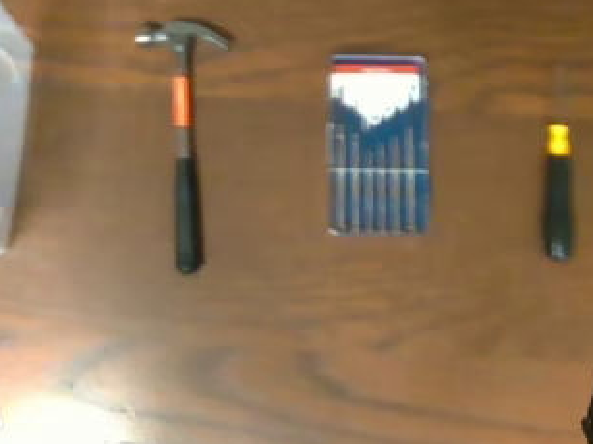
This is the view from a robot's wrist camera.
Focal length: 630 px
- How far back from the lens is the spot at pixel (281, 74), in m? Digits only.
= 0.463
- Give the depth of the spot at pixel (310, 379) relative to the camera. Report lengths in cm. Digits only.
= 45.3
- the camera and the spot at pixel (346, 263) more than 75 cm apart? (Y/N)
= N
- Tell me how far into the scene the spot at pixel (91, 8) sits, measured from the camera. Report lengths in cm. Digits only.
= 45.8
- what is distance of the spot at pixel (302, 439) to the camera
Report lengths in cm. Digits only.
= 45.0
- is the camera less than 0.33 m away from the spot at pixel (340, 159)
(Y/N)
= N
